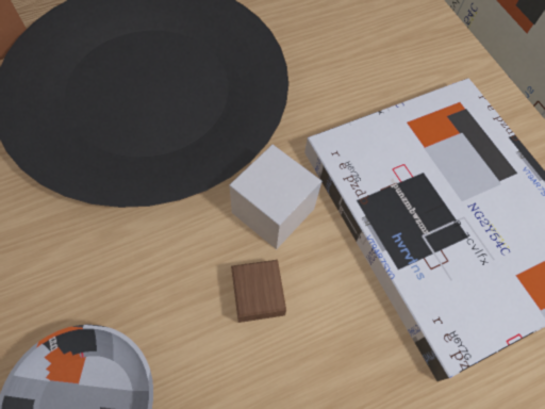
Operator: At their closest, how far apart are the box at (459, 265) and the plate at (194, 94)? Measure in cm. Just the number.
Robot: 2.4
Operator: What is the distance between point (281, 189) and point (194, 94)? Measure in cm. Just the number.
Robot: 13.2
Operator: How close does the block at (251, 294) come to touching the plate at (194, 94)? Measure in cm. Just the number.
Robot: 5.7
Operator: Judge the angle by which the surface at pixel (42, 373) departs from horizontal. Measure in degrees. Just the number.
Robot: 49
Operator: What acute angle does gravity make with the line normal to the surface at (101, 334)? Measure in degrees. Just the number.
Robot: 58
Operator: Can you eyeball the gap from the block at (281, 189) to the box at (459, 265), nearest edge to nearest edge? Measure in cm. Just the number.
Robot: 1.5
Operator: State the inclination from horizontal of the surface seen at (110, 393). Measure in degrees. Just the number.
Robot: 0
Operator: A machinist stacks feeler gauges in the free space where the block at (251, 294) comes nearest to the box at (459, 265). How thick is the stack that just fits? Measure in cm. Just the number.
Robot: 5.9
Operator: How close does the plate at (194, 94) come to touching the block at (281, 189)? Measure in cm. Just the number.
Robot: 1.2
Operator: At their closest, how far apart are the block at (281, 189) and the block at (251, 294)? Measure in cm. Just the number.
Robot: 1.3
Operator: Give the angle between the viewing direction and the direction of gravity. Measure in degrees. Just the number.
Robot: 27
